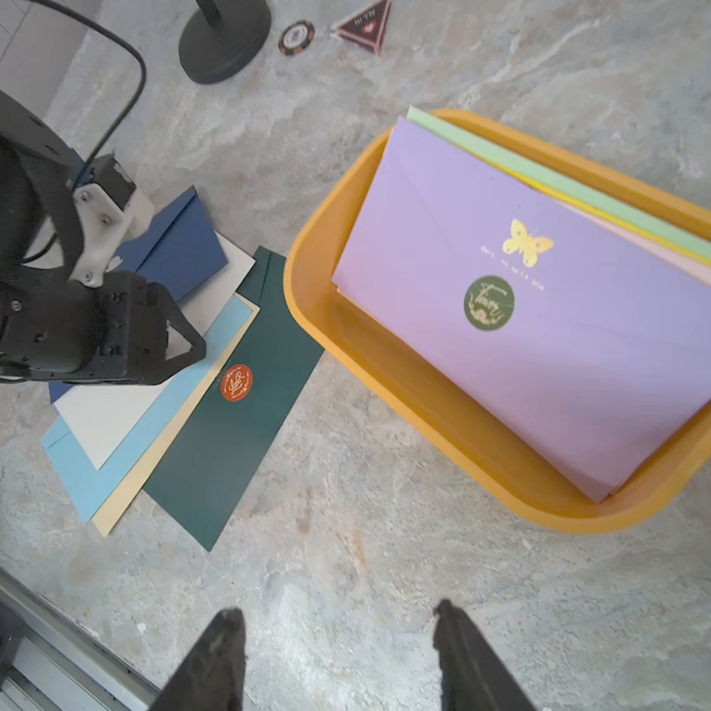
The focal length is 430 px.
1. Suppose the envelope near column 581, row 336 is moved to where the dark triangular badge now sits. Which way does it go in the image, left or right?
Left
2. Of right or left, which half of the picture lacks the envelope?
Left
3. If the image is read out row by row starting from the top, is the envelope reached after the small round chip near column 297, row 37?
Yes
4. Which is nearer to bumping into the top border of the picture: the envelope or the small round chip near column 297, row 37?
The small round chip
